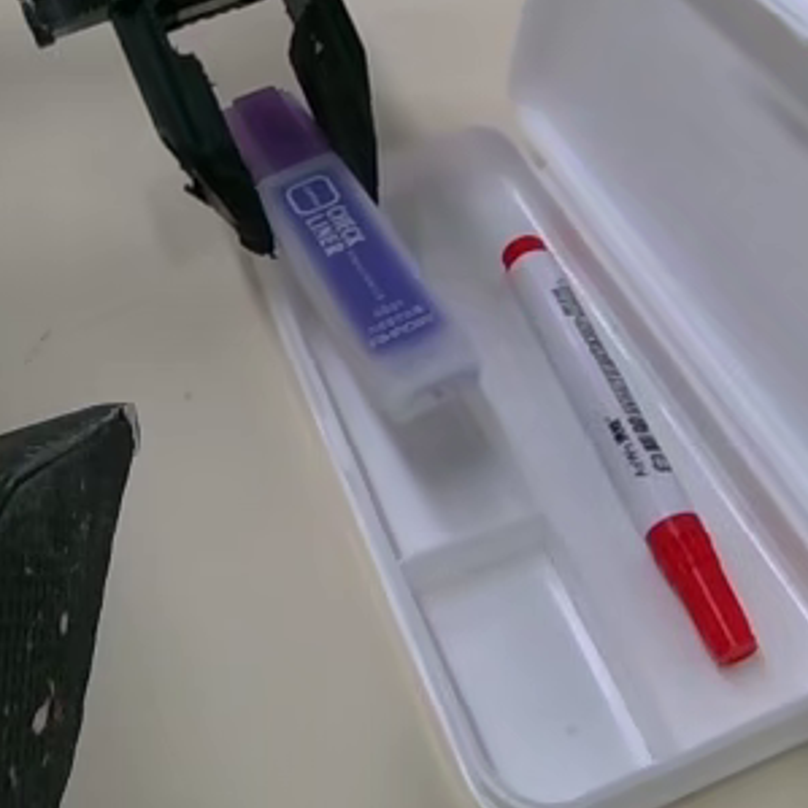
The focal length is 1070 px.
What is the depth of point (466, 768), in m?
0.218
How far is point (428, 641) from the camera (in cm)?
23.6
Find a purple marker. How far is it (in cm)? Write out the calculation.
Pixel: (358, 282)
Opposite edges: (297, 278), (384, 217)
Apparent size = sqrt((384 - 297)^2 + (278 - 217)^2) = 106 px
Real size: about 2.6 cm
Depth = focal length * real size / apparent size = 1070 * 2.6 / 106 = 26.2 cm
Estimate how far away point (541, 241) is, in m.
0.302
